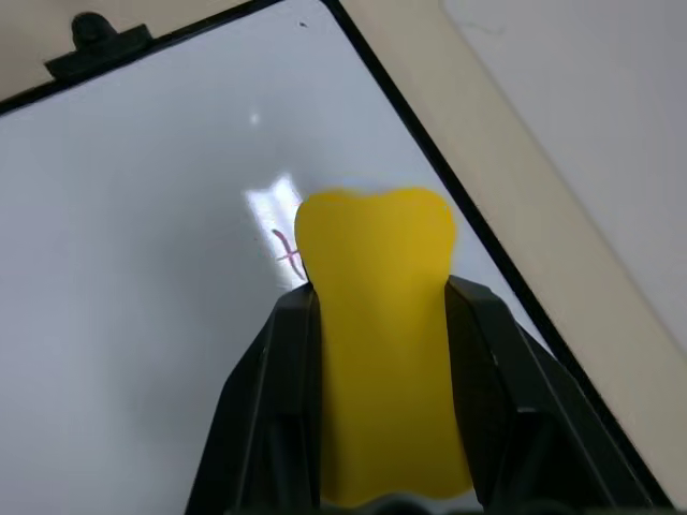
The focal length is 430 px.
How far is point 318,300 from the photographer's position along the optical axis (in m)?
0.091

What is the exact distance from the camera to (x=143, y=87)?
4.98 inches

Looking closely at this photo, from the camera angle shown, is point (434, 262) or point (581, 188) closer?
point (434, 262)

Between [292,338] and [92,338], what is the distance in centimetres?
7.2

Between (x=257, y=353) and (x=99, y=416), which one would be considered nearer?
(x=257, y=353)

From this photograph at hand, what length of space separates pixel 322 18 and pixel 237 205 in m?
0.063

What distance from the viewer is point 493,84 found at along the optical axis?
5.67 inches

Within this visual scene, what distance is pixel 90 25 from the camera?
0.128 m

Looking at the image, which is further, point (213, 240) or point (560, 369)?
point (213, 240)

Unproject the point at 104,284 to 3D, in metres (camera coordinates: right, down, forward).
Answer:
(-0.065, 0.008, 0.117)

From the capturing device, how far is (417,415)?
0.277ft

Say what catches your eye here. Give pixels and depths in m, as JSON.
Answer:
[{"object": "eraser", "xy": [382, 344], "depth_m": 0.088}]

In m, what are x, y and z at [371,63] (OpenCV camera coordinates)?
(0.010, -0.060, 0.130)

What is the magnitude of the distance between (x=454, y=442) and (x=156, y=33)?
0.460ft

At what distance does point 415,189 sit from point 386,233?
13 mm

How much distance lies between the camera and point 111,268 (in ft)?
0.386

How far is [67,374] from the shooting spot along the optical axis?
0.111 m

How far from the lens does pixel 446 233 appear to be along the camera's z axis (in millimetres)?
96
